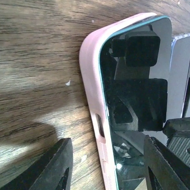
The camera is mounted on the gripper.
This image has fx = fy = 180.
Q1. Euclidean distance, fingertips → the pale pink phone case at (97, 102)?
A1. 0.025 m

